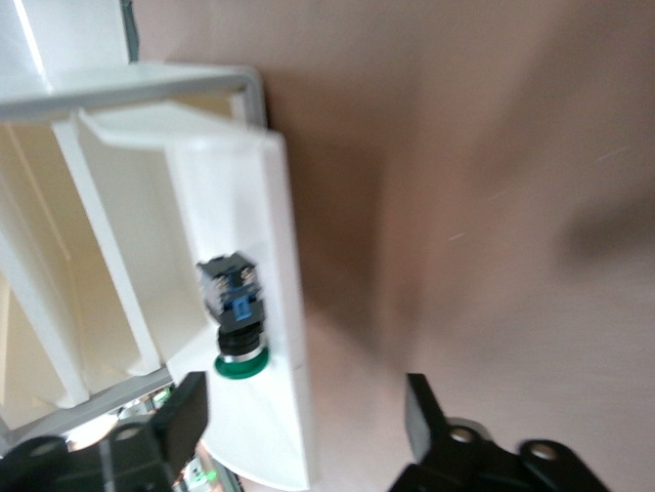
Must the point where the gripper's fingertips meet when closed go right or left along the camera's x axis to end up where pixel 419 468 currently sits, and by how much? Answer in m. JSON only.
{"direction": "right", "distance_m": 0.031}

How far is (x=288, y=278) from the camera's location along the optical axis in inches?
8.62

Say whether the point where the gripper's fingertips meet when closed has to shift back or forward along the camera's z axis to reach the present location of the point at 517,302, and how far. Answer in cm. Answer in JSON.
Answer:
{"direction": "forward", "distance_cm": 3.2}

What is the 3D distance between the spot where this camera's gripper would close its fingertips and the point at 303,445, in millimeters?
152

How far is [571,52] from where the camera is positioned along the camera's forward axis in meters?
0.145

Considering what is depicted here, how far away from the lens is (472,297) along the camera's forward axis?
219 mm

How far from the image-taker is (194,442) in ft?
0.467

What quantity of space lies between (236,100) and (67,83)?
0.433 feet

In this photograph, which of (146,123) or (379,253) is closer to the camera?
(146,123)

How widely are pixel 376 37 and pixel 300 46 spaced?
84 mm

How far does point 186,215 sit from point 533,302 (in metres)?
0.301

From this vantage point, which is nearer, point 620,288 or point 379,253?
point 620,288

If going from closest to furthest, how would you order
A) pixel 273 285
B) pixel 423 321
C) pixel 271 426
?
pixel 273 285 → pixel 423 321 → pixel 271 426

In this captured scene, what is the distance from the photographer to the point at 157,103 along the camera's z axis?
301 mm

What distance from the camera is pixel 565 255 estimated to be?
0.554ft

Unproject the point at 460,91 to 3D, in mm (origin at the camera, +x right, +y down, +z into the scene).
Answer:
(62, -76, 189)

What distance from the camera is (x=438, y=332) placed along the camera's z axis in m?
0.252

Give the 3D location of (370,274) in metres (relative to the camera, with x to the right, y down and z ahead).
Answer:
(0.030, 0.018, 0.297)

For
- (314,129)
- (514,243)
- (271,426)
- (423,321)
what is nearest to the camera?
(514,243)

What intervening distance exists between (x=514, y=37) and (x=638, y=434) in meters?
0.172

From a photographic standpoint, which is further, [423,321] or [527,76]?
[423,321]

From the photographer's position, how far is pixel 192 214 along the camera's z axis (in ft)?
1.172

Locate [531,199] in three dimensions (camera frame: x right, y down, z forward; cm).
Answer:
(8.9, -2.3, 17.4)

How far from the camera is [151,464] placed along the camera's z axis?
3.64 inches

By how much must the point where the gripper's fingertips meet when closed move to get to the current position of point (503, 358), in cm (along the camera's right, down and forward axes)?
(10.4, -0.4, 4.9)

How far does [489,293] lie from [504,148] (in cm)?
7.6

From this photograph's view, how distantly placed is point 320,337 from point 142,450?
0.307m
